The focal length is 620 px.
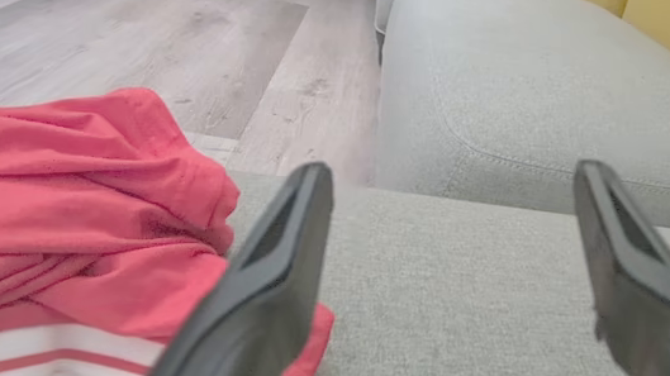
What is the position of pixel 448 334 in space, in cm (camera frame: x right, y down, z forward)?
(5.2, 6.7, 28.5)

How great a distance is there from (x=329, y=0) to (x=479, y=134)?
74.22 inches

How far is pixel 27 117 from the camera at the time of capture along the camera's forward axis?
28.9 centimetres

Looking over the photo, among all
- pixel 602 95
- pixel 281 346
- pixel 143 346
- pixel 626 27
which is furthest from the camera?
pixel 626 27

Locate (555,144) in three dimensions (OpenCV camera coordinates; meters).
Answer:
(0.230, -0.044, 0.622)

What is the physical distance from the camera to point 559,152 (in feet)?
2.025

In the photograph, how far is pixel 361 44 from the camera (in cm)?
194.8

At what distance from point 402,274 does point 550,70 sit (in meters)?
0.571

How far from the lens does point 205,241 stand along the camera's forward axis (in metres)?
0.299

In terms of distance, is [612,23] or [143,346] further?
[612,23]

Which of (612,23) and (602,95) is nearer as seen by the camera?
(602,95)

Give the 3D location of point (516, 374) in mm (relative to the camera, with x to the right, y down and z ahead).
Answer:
(78, 81, 266)

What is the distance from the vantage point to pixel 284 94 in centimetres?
151.4

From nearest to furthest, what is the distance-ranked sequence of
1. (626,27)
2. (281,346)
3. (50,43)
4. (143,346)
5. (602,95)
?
(281,346) < (143,346) < (602,95) < (626,27) < (50,43)

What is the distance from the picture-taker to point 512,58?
817 millimetres

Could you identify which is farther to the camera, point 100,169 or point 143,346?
point 100,169

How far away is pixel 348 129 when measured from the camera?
1.389 meters

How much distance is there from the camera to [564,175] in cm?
61.1

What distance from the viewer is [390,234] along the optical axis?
0.360 m

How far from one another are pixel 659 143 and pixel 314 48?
1.330 m

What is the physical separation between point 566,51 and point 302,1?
1.566 metres

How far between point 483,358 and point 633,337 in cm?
20.4

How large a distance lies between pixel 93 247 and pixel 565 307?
222 millimetres
